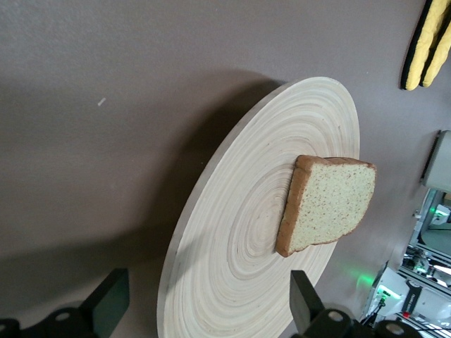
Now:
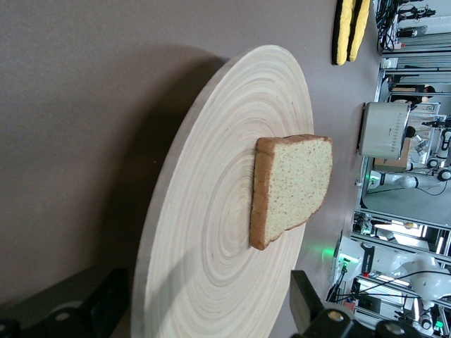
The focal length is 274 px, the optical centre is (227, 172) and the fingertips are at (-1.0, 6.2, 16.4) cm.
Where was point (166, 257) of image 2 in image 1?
[196, 240]
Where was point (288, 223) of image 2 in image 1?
[316, 238]
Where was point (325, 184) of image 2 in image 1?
[363, 209]
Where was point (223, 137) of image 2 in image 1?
[263, 151]
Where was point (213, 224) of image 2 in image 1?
[243, 224]
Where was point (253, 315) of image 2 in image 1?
[266, 314]
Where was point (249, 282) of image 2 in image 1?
[269, 283]
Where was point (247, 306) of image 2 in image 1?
[262, 305]
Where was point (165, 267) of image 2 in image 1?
[194, 247]
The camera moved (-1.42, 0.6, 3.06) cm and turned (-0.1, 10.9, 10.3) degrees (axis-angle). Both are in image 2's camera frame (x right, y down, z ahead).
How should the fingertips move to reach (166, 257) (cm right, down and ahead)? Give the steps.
Same point in image 1: (196, 240)
Lens distortion: small
With the camera's turn undone = (196, 240) rotated by (0.1, -10.9, -10.3) degrees = (155, 251)
Disparity in x = 155 − 166 = -11 px
Pixels from centre = 155 − 227 = -72 px
Depth = (focal length × move right − pixels from centre × move ahead) ÷ disparity = (274 × (-1.42) − (-72) × 3.06) ÷ (-11) = (-389.08 − (-220.32)) ÷ (-11) = -168.76 ÷ (-11) = 15.3 cm
Right of the camera = (x − centre x) × depth ÷ focal length = (166 − 227) × 15.3 ÷ 274 = -3.4 cm
Down from the camera = (y − centre y) × depth ÷ focal length = (257 − 172) × 15.3 ÷ 274 = 4.7 cm
From the fingertips = (right, down, depth) − fingertips = (-3.4, 4.7, 15.3) − (-1.0, 6.2, 16.4) = (-2.4, -1.5, -1.1) cm
Between the fingers? maybe
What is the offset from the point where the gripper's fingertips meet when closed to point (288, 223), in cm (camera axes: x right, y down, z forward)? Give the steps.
Same point in image 1: (316, 238)
Lens distortion: small
With the camera's turn undone = (316, 238) rotated by (0.1, -10.9, -10.3) degrees = (271, 223)
Disparity in x = 271 − 288 = -17 px
Pixels from centre = 271 − 227 = 44 px
Depth = (focal length × move right − pixels from centre × move ahead) ÷ disparity = (274 × (-1.42) − 44 × 3.06) ÷ (-17) = (-389.08 − 134.64) ÷ (-17) = -523.72 ÷ (-17) = 30.8 cm
Right of the camera = (x − centre x) × depth ÷ focal length = (288 − 227) × 30.8 ÷ 274 = 6.9 cm
Down from the camera = (y − centre y) × depth ÷ focal length = (223 − 172) × 30.8 ÷ 274 = 5.7 cm
From the fingertips = (right, down, depth) − fingertips = (6.9, 5.7, 30.8) − (-1.0, 6.2, 16.4) = (7.9, -0.5, 14.4) cm
Between the fingers? no
